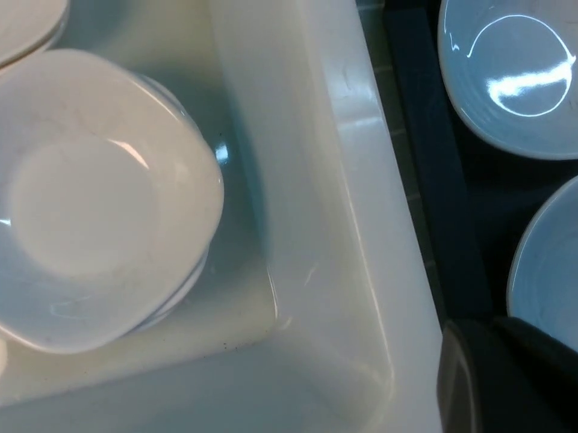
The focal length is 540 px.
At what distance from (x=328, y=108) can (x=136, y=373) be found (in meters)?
0.19

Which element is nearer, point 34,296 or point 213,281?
point 34,296

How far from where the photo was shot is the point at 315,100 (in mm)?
178

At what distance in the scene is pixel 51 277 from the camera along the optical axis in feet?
0.84

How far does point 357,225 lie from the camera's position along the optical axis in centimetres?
17.0

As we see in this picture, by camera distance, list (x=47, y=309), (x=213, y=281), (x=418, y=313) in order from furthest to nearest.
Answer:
(x=213, y=281) → (x=47, y=309) → (x=418, y=313)

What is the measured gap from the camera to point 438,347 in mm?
168

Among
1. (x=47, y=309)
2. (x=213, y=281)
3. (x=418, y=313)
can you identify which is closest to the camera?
(x=418, y=313)

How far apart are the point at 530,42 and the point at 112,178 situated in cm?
25.9

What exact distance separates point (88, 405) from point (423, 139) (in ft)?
0.73

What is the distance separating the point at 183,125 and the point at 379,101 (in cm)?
11.2

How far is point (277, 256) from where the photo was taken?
291mm

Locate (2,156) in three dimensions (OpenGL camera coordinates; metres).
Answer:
(-0.136, 0.029, -0.257)

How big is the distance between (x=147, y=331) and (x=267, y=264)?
0.07 m

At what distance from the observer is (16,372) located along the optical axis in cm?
28.1

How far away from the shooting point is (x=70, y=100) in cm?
25.5

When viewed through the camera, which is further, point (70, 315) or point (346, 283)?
point (70, 315)

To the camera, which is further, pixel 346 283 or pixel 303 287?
pixel 303 287

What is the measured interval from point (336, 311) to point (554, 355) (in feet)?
0.35

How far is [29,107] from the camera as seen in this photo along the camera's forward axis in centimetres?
25.2

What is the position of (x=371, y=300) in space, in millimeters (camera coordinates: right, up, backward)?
(25, -26, -169)

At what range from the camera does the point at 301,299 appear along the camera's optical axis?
25.9cm

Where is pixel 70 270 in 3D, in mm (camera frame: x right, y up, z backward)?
(-105, -26, -260)
